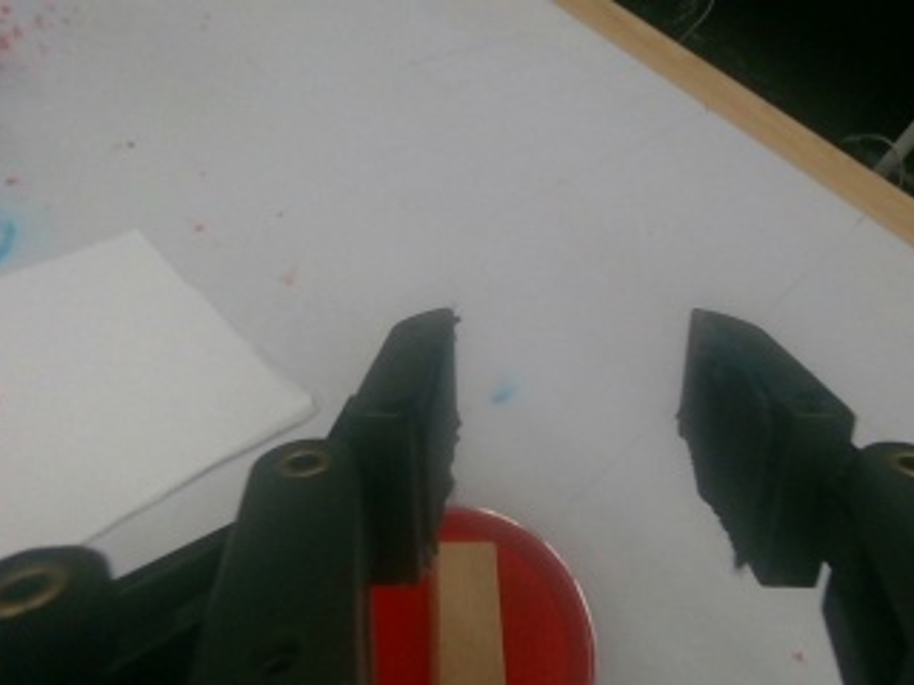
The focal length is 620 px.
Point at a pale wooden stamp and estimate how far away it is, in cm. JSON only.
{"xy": [469, 612], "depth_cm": 14.6}
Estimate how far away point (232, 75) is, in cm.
31.3
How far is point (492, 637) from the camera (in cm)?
14.4
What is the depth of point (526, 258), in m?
0.281
